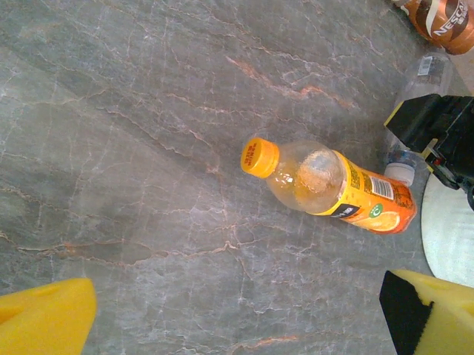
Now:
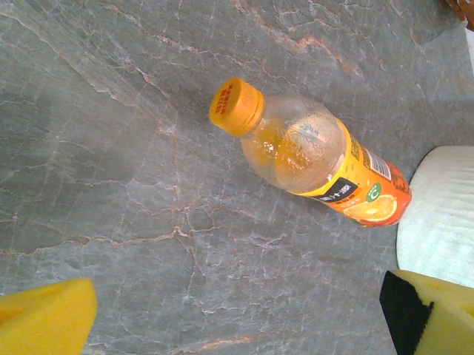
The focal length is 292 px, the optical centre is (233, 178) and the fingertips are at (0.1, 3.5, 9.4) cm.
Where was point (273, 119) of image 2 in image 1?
[287, 162]
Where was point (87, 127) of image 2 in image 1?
[161, 174]
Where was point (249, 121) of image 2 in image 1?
[270, 167]
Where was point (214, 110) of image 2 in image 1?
[244, 160]
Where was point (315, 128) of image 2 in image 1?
[319, 166]
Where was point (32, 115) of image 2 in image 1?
[130, 170]
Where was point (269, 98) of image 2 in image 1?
[282, 147]
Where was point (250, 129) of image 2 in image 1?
[272, 171]
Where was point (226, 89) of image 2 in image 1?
[251, 145]
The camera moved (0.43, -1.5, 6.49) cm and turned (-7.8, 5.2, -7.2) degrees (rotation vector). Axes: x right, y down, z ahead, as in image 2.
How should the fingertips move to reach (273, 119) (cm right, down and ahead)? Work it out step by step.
Same point in image 1: (287, 162)
Lens distortion: small
Corrected for the turn = (287, 162) rotated by (7.8, -5.2, 7.2) degrees = (265, 127)
Disparity in x = 265 - 273 = -8 px, too small to triangulate
Estimated depth ~ 16.7 cm
Right of the camera = (x - centre x) * depth / focal length = (273 - 233) * 16.7 / 292 = 2.3 cm
Down from the camera = (y - centre y) * depth / focal length = (119 - 178) * 16.7 / 292 = -3.4 cm
From the fingertips = (right, down, depth) - fingertips = (2.3, -3.4, 16.7) - (0.1, 3.5, 9.4) = (2.2, -6.9, 7.3) cm
Between the fingers? no
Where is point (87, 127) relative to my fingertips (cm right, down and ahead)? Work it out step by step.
Same point in image 1: (161, 174)
Lens distortion: small
Corrected for the turn = (161, 174) rotated by (7.8, -5.2, 7.2) degrees = (135, 122)
Disparity in x = 135 - 87 = 48 px
Pixels from centre = 135 - 233 = -98 px
Depth = (focal length * move right - pixels from centre * move ahead) / disparity = (292 * 0.43 - (-98) * 6.49) / 48 = (125.56 - (-636.02)) / 48 = 761.58 / 48 = 15.9 cm
Right of the camera = (x - centre x) * depth / focal length = (87 - 233) * 15.9 / 292 = -8.0 cm
Down from the camera = (y - centre y) * depth / focal length = (127 - 178) * 15.9 / 292 = -2.8 cm
From the fingertips = (right, down, depth) - fingertips = (-8.0, -2.8, 15.9) - (0.1, 3.5, 9.4) = (-8.1, -6.3, 6.5) cm
Between the fingers? no
